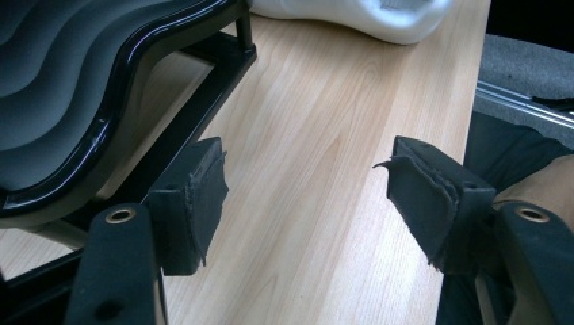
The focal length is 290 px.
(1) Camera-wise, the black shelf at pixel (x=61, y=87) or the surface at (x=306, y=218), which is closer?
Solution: The black shelf at pixel (x=61, y=87).
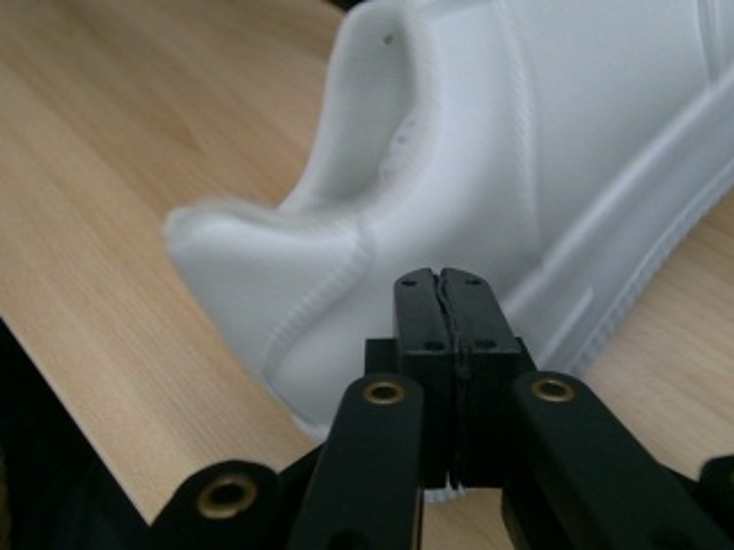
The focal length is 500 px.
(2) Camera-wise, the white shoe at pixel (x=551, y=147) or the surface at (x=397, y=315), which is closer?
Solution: The surface at (x=397, y=315).
